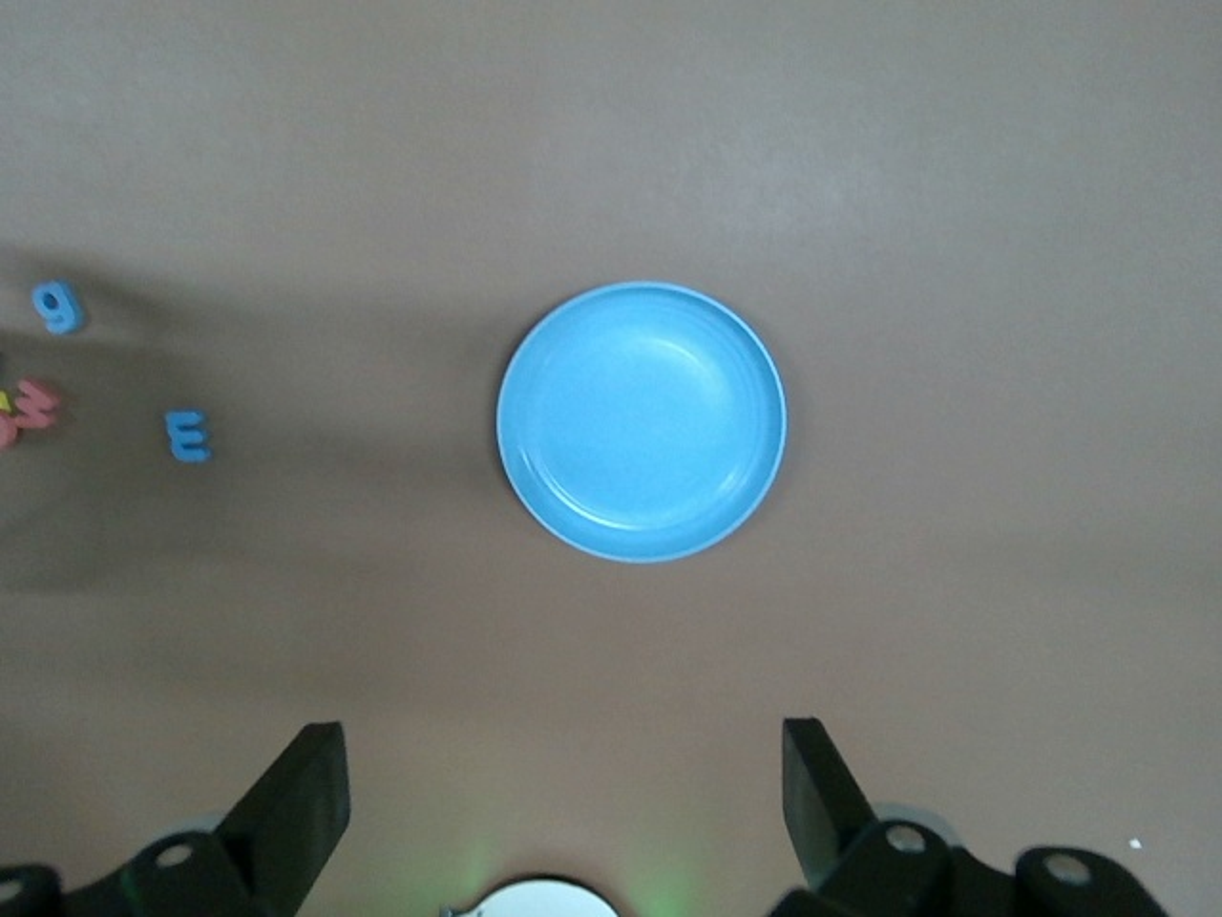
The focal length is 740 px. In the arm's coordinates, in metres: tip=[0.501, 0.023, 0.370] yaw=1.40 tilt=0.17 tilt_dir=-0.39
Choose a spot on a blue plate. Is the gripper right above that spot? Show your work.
Blue plate: pixel (642, 396)
Spot straight below the gripper: (613, 402)
Offset right in the picture ≈ 0.021 m
Offset up in the picture ≈ 0.005 m
Picture right, in the arm's axes = (cos(yaw), sin(yaw)) = (cos(1.40), sin(1.40)) = (0.170, 0.985)
Picture up, in the arm's axes = (-sin(yaw), cos(yaw)) = (-0.985, 0.170)
Move = offset right × picture right + offset up × picture up = 0.021 × (0.170, 0.985) + 0.005 × (-0.985, 0.170) = (-0.001, 0.022) m
New position = tip + move = (0.501, 0.023) + (-0.001, 0.022) = (0.500, 0.045) m
Length of the move = √((-0.001)² + 0.022²) = 0.022 m
Lined up (within 0.02 m)? 0.022 ≥ 0.02, so no
